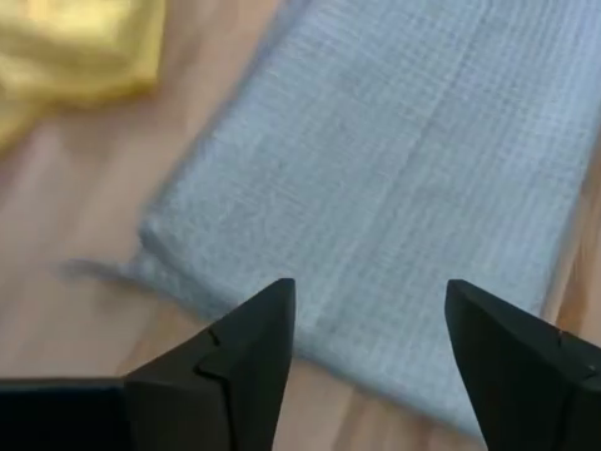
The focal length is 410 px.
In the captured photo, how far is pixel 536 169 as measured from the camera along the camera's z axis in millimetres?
232

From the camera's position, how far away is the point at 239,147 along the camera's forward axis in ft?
0.713

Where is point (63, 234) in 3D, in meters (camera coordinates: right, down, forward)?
(-0.110, 0.004, 0.200)

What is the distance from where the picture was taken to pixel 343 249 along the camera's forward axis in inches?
8.31

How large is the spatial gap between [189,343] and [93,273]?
0.491 feet

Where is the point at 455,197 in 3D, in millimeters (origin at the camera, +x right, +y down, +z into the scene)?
(88, -16, 223)

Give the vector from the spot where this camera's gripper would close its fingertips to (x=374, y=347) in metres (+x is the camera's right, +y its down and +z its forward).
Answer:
(0.017, 0.042, 0.094)

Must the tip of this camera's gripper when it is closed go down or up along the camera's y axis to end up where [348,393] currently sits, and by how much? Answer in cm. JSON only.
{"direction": "down", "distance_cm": 6.2}

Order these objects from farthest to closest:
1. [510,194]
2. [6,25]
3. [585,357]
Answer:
[510,194], [6,25], [585,357]

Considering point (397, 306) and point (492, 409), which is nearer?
point (492, 409)

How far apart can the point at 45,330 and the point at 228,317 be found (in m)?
0.151

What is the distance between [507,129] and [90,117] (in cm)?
23.1

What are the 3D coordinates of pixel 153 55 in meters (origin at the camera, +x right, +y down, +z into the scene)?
(-0.072, -0.084, 0.208)

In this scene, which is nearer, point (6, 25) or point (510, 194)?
point (6, 25)

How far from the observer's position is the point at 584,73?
0.251 metres

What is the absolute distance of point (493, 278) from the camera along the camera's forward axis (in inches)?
8.47

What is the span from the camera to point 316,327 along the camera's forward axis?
0.661ft

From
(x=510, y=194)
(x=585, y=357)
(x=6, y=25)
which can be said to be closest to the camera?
(x=585, y=357)

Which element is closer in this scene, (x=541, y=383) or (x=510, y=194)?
(x=541, y=383)

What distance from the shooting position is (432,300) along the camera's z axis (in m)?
0.209

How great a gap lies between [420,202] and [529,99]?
0.104m

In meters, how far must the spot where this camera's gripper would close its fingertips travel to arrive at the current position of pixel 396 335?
0.107

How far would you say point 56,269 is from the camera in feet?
0.644

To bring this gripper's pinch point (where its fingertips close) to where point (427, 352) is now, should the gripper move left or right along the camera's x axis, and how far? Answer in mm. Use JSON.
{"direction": "right", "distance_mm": 45}

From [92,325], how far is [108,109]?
0.348 feet

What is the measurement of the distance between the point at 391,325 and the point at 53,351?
6.17 inches

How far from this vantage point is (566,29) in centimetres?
25.7
